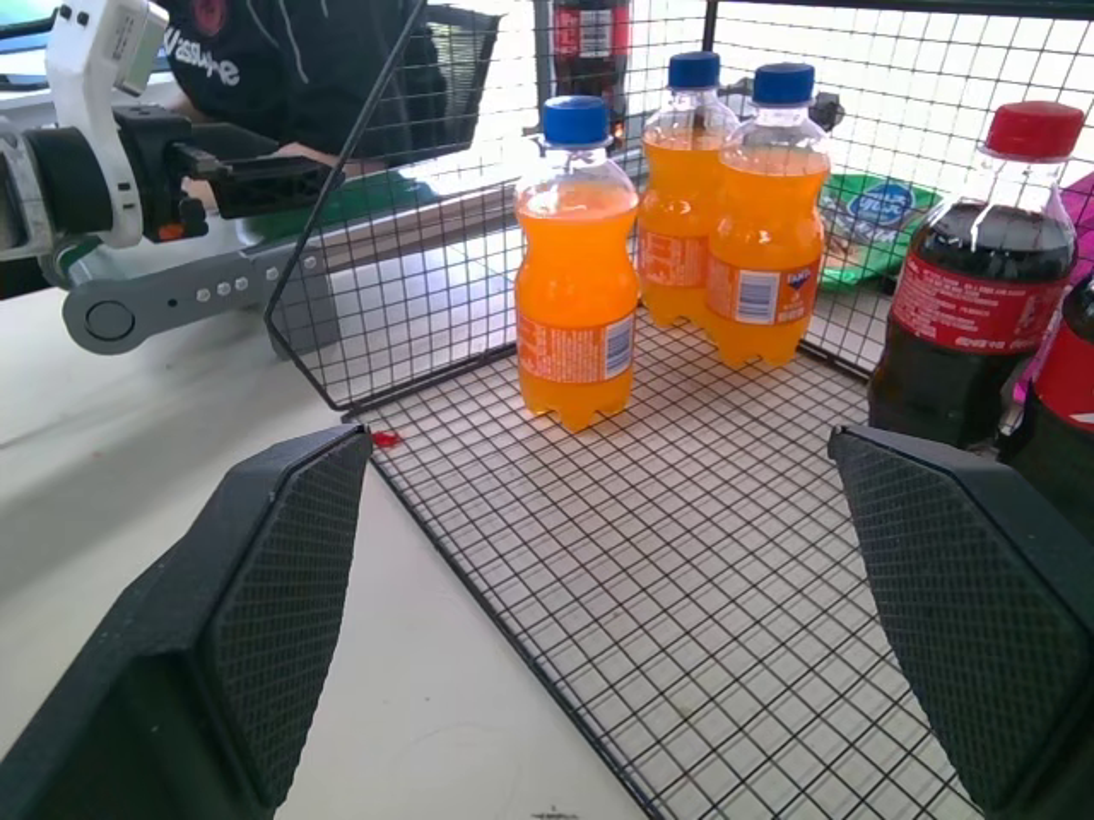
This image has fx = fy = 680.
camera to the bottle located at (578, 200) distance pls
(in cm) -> 30.1
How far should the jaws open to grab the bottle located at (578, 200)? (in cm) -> 5.2
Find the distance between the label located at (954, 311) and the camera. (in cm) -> 27.8
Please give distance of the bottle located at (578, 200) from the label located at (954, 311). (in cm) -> 16.4
